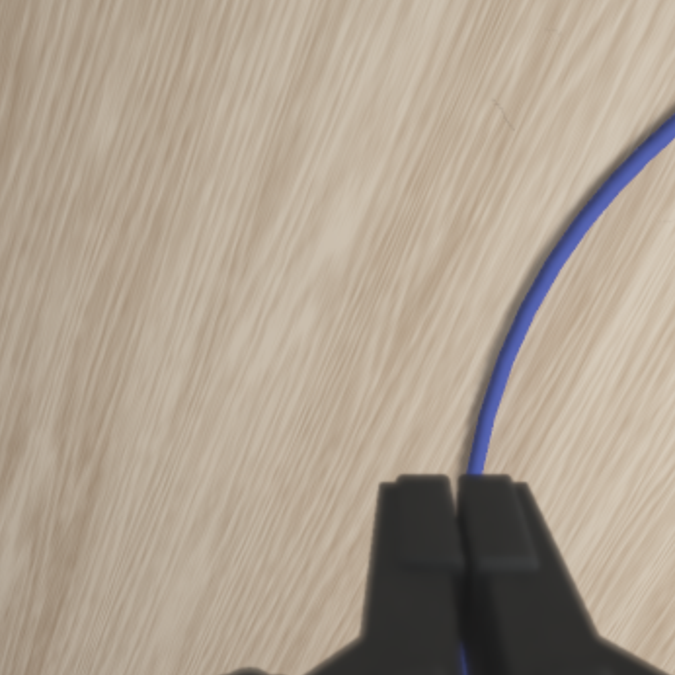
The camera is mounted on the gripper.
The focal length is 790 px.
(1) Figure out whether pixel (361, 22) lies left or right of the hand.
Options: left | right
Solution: left
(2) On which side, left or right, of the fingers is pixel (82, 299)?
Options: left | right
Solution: left
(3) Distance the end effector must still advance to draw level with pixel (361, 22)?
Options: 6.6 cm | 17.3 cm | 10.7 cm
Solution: 17.3 cm
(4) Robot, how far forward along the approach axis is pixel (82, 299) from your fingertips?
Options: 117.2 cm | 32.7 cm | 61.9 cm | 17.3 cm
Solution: 17.3 cm
